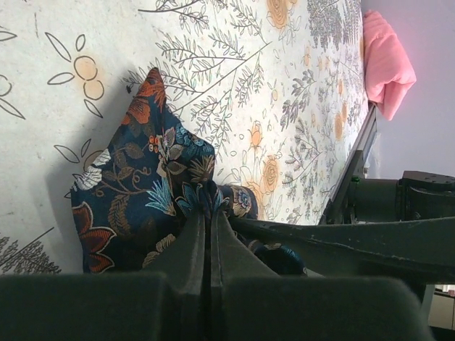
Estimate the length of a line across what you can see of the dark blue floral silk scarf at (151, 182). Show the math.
Physical size ≈ 7.1 cm
Edge pixels: (79, 239), (205, 142)
Size in the image = sqrt((205 - 79)^2 + (239 - 142)^2) = 159 px
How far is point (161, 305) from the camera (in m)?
0.03
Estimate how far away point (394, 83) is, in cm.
57.2
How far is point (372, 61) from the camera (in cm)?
54.7
